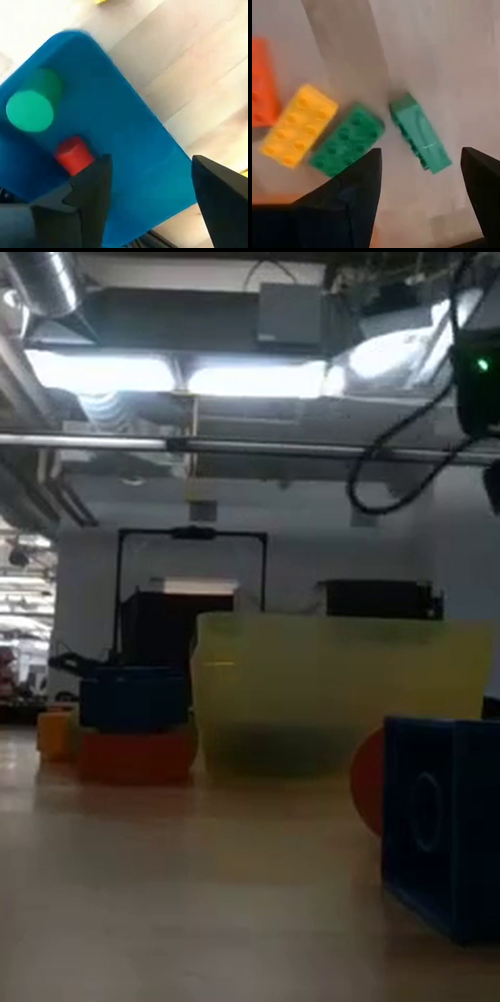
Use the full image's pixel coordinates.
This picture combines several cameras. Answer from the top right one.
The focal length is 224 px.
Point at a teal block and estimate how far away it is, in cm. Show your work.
Pixel: (419, 133)
Opposite edges: (407, 141), (432, 126)
Size in pixels = √((432 − 407)² + (141 − 126)²) = 29 px
Real size ≈ 2.3 cm
Distance = focal length × real size / size in pixels = 224 × 2.3 / 29 = 17.8 cm
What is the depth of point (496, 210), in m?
0.08
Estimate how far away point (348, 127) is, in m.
0.18
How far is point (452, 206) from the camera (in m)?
0.24
